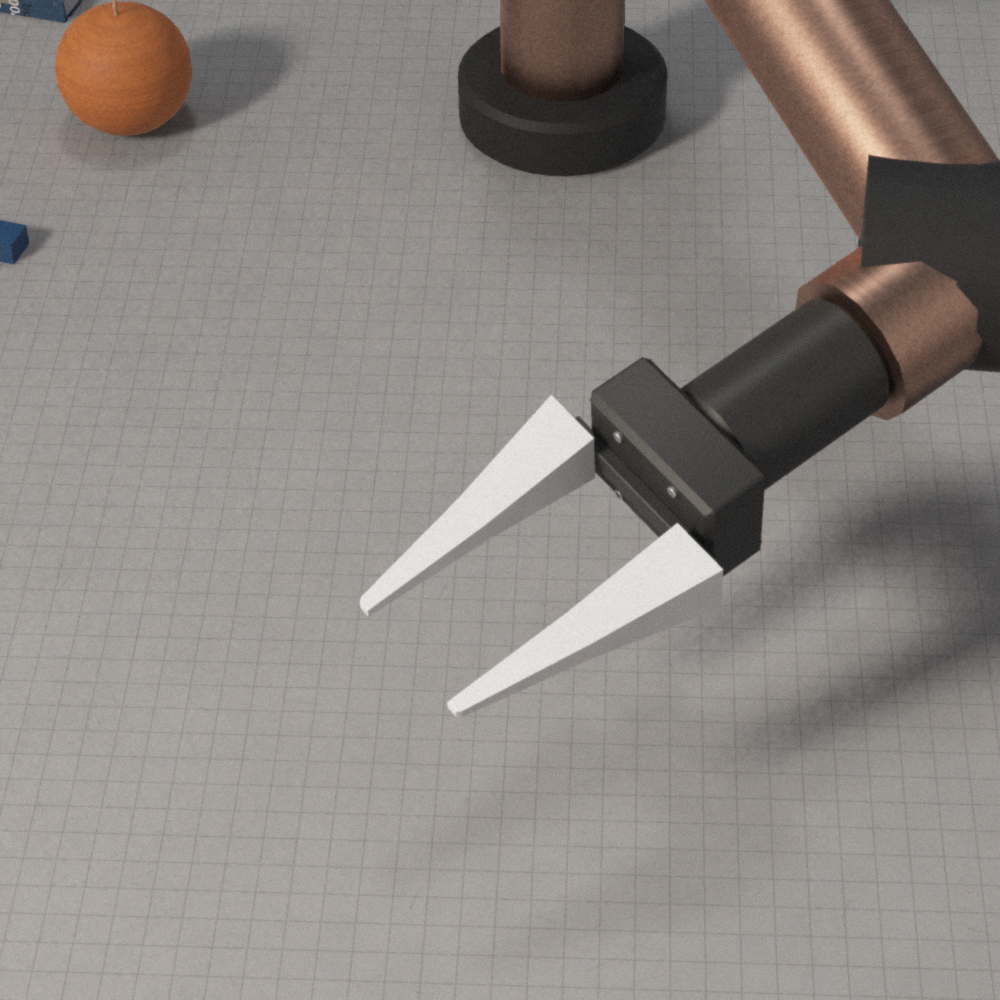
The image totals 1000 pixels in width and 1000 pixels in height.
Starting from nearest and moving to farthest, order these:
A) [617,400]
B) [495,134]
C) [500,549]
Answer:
[617,400], [500,549], [495,134]

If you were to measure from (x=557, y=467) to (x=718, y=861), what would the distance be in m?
0.18

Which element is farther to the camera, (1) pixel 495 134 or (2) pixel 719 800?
(1) pixel 495 134

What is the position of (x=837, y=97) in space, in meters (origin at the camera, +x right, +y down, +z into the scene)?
(0.145, -0.172, 1.080)

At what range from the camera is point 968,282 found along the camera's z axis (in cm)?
103.2

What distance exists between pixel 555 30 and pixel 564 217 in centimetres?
9.9

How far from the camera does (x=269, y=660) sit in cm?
112.7

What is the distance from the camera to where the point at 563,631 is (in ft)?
3.22

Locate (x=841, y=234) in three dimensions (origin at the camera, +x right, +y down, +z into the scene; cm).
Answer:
(18.2, -14.2, 134.5)

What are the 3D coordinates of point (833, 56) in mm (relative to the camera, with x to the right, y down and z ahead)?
(143, -191, 1084)

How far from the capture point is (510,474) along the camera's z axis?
101.7 cm

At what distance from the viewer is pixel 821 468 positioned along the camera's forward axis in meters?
1.21

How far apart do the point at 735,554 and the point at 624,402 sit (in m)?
0.08

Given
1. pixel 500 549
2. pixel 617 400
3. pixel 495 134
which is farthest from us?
pixel 495 134

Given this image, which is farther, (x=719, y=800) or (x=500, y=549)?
(x=500, y=549)

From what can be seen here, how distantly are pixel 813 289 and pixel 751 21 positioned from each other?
0.458 feet

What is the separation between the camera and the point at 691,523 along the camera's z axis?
1.00 m

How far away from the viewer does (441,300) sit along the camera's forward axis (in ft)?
4.30

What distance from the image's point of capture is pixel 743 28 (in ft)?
3.66

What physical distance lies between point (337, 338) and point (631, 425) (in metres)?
0.32

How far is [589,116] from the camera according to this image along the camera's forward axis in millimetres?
1366

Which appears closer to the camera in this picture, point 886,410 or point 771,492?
point 886,410

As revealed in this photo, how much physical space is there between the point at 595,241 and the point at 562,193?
0.151 feet
